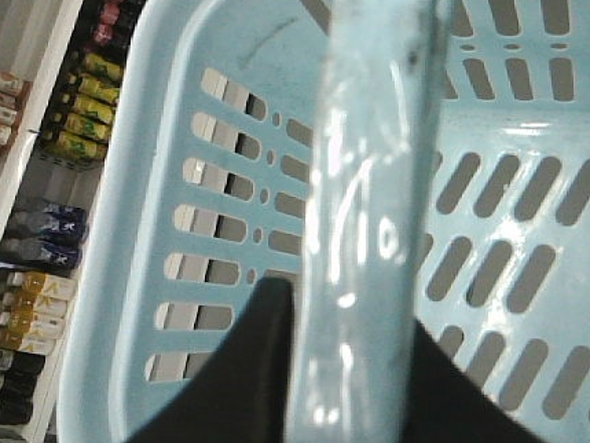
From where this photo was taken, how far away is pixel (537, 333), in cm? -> 30.0 centimetres.
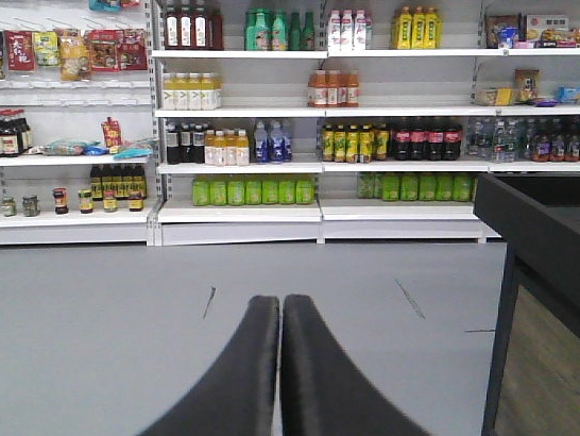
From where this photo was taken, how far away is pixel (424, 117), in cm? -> 297.4 centimetres.
